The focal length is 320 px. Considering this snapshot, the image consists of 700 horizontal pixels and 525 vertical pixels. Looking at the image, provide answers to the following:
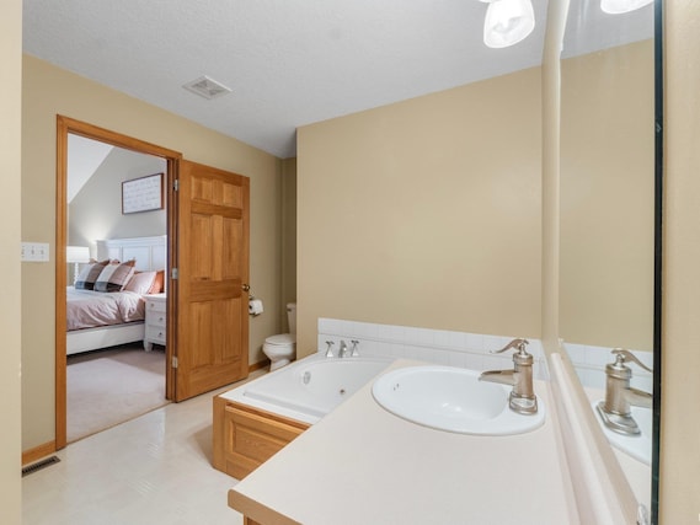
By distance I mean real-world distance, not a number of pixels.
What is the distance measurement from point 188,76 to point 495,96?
2.00m

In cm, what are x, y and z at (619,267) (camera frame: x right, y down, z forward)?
(35, 1, 44)

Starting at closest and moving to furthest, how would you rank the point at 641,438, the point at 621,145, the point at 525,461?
the point at 641,438 < the point at 621,145 < the point at 525,461

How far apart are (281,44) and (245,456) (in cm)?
225

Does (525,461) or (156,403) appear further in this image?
(156,403)

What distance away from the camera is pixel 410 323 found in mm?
2369

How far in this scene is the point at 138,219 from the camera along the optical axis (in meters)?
4.75

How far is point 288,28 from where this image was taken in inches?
65.6

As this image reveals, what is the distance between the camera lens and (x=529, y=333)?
2.02 metres

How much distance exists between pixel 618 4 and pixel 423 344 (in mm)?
2073

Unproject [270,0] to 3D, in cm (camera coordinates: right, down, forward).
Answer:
(-38, -122, 147)

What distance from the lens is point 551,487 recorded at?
2.23ft

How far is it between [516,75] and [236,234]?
2.50 metres

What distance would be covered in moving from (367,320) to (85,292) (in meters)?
4.04

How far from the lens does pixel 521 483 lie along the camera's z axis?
2.26 feet

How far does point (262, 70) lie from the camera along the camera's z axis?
201 cm

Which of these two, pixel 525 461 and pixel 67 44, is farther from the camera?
pixel 67 44

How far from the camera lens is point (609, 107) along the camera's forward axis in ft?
1.61

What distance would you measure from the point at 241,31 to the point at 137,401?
9.05ft

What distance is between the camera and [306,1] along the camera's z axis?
149 cm

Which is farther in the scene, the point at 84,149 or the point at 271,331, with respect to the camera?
the point at 84,149

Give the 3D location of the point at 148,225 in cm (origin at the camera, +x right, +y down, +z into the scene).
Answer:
(-305, -56, 467)

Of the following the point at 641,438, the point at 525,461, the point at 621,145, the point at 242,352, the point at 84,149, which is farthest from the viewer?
the point at 84,149
